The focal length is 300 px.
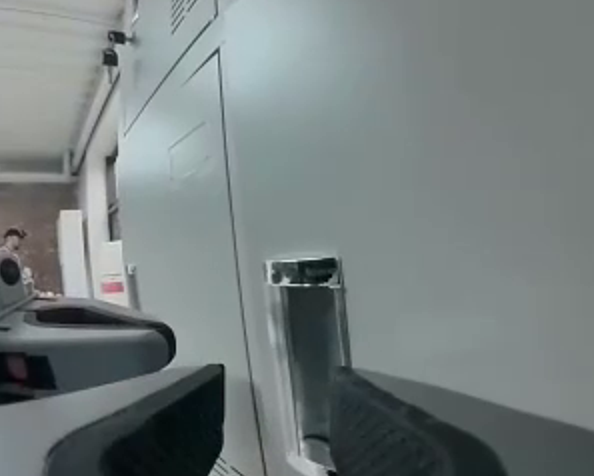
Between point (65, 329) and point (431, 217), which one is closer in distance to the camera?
point (431, 217)

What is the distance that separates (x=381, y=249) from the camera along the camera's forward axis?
0.112 m

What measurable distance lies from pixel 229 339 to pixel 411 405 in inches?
5.63

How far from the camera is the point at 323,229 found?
132 millimetres

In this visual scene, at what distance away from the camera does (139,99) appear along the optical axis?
323mm

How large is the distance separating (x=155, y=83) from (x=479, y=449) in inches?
14.37

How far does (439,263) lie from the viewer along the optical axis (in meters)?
0.097

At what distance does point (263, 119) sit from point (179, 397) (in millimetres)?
137

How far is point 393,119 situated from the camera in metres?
0.104

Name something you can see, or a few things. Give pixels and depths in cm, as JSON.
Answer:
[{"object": "closed locker door", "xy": [551, 131], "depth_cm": 6.9}]

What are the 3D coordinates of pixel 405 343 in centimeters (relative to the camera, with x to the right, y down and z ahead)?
(4.0, 3.9, 10.7)

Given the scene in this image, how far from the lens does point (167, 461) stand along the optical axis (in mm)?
64

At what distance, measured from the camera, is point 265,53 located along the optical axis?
15.1 cm

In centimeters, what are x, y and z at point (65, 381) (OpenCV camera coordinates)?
(-11.6, 7.5, 12.1)

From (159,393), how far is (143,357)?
9.0 cm

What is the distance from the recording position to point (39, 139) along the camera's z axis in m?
3.095

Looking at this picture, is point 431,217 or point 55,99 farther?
point 55,99
